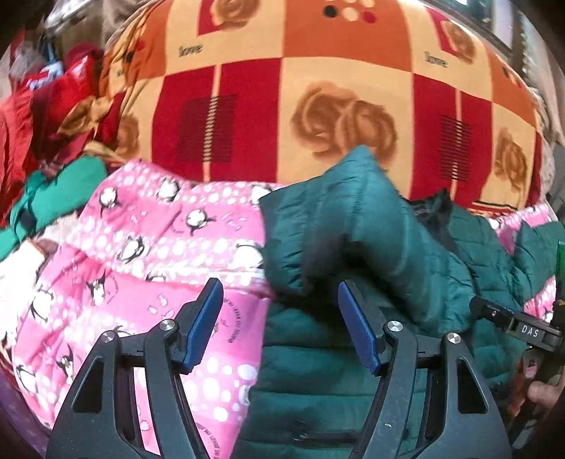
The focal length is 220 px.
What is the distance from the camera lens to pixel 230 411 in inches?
5.83

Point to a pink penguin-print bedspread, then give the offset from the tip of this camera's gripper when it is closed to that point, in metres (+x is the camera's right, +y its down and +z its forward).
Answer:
(148, 254), offset (-0.187, -0.002, 0.140)

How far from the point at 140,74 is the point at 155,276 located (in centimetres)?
46.5

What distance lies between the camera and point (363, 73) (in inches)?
12.11

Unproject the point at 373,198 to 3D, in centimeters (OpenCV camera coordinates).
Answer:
(7.2, -2.5, 15.7)

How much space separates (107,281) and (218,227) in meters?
0.196

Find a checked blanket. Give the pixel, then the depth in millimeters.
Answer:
(318,106), 343 millimeters

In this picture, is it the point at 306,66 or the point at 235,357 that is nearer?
the point at 235,357

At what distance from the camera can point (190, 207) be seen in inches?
13.52

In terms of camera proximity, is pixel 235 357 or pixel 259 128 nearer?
pixel 235 357

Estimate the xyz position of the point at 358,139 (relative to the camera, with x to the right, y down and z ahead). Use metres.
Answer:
(0.145, -0.168, 0.356)

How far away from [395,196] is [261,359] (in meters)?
0.195

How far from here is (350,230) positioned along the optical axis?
0.477 ft

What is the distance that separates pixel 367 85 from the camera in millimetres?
317

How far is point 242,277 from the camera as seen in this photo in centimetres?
25.2

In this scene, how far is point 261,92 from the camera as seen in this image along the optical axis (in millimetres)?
349

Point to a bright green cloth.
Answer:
(60,191)

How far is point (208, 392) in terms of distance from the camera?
158 millimetres

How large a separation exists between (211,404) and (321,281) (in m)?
0.160

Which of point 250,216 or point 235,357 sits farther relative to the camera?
point 250,216
